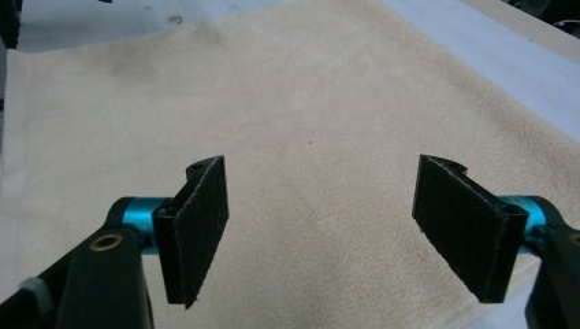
What depth does the camera see point x=86, y=214 at? I need it in mm. Number only.
195
How far is point x=465, y=191 from where the picture was taken? I need it in mm. Number only.
77
Which of point x=357, y=37 and point x=495, y=283 is the camera farther from?
point x=357, y=37
Okay, point x=393, y=302 versus point x=564, y=196: which one's closer to the camera?
point x=393, y=302
